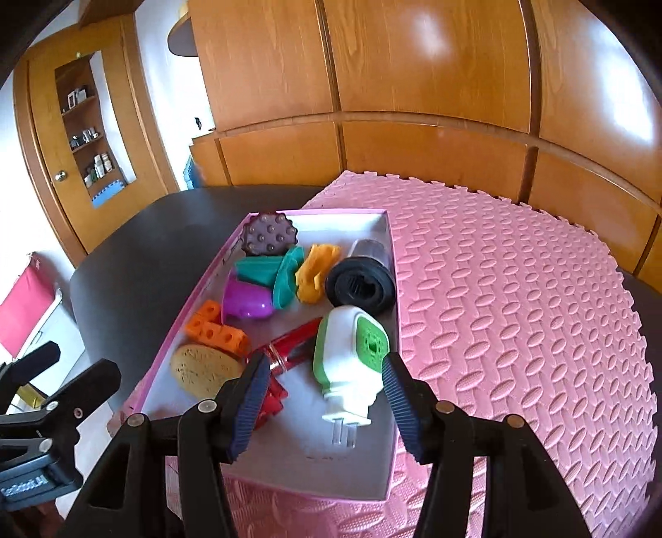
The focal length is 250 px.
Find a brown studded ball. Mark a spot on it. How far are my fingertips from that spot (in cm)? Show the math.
Where the fingertips would meet: at (327, 358), depth: about 12.9 cm
Brown studded ball: at (269, 234), depth: about 26.0 cm
Ahead = object depth - fingertip depth = 26.0 - 12.9 = 13.1 cm
Right of the fingertips: about -6.1 cm
Down from the fingertips: about -9.3 cm
Distance = sqrt(ahead^2 + right^2 + down^2) = sqrt(13.1^2 + (-6.1)^2 + (-9.3)^2) = 17.2 cm
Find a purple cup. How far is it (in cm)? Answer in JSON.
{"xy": [246, 302], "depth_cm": 20.8}
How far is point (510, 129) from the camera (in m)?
0.283
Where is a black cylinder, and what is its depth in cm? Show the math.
Pixel: (360, 286)
Edges: (333, 267), (394, 283)
Size in the image = sqrt((394 - 333)^2 + (283 - 267)^2) = 63 px
Physical size: about 5.0 cm
Distance = focal length * physical size / size in the image = 250 * 5.0 / 63 = 19.8 cm
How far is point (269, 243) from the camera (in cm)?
26.2
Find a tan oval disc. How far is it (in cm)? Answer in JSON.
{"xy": [205, 368], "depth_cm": 16.4}
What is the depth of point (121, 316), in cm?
30.1
